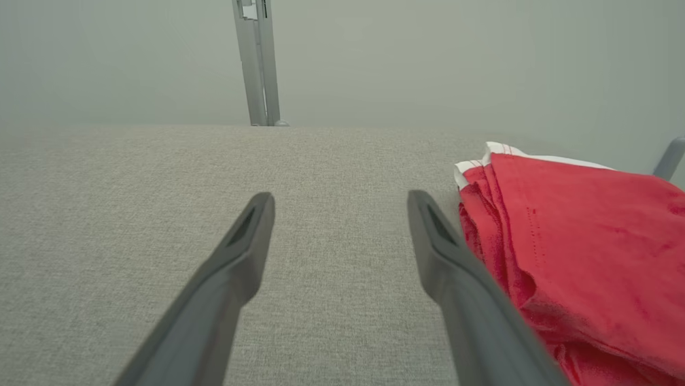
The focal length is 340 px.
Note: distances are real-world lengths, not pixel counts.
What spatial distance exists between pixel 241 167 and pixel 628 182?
327 mm

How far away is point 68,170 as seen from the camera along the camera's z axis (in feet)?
1.131

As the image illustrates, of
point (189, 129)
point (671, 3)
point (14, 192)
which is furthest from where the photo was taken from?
point (671, 3)

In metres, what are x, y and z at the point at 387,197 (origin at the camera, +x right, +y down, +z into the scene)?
(0.042, 0.004, 0.317)

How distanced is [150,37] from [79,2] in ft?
0.515

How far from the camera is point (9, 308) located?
0.210 metres

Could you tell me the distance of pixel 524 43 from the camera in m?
0.673

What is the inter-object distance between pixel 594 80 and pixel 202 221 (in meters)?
0.823

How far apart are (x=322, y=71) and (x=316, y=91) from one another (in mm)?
47

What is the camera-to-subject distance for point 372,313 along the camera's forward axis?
22.0cm

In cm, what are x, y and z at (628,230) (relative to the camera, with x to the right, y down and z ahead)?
(17.0, 2.2, 20.3)

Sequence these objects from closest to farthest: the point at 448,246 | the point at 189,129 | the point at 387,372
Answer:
the point at 448,246
the point at 387,372
the point at 189,129

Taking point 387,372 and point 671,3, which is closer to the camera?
point 387,372

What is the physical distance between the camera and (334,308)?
22.1cm

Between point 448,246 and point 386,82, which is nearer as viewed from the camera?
point 448,246

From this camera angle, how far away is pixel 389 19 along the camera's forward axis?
2.156ft

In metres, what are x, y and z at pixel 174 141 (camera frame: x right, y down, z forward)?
(-0.212, -0.064, 0.411)

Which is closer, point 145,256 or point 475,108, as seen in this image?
point 145,256

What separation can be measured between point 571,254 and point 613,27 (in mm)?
708

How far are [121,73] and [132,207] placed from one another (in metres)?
0.603

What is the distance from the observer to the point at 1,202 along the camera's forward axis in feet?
0.978

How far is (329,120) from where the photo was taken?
79.1 centimetres

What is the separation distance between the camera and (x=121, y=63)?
71.0cm
